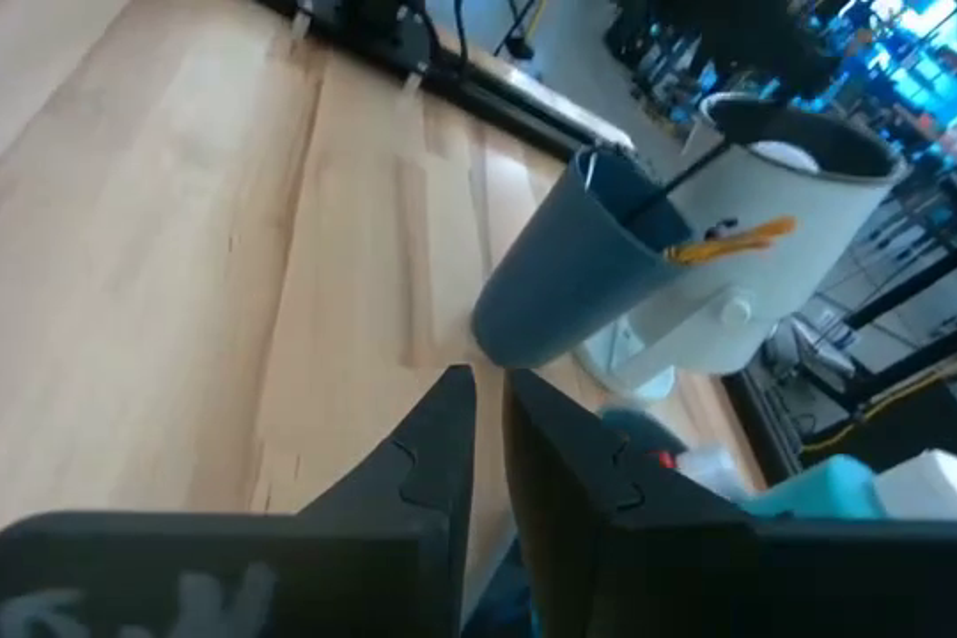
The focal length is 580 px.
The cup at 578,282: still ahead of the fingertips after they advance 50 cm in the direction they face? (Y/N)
N.
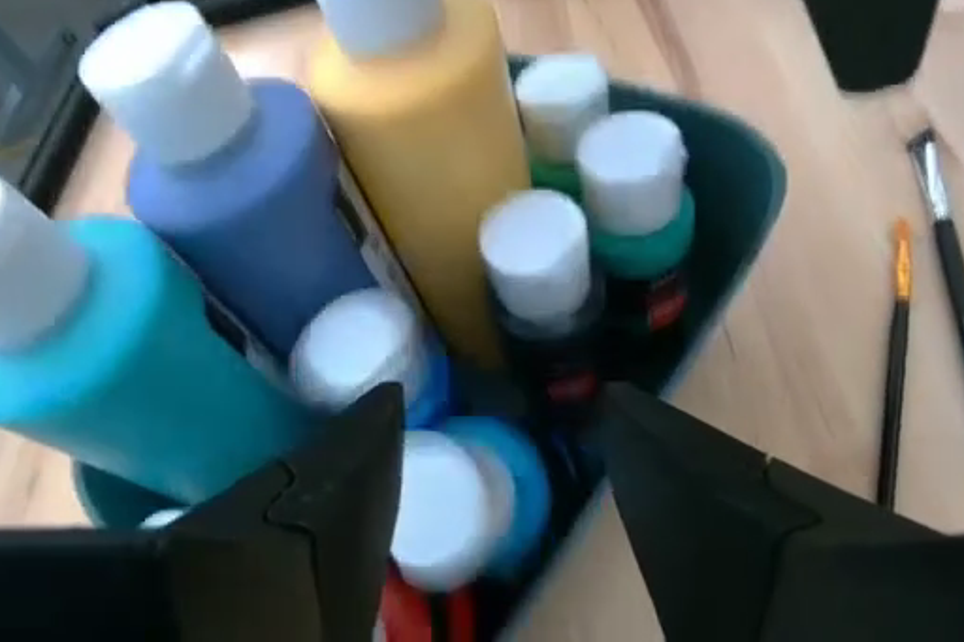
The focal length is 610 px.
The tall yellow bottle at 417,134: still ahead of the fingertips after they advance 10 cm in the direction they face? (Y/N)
N.
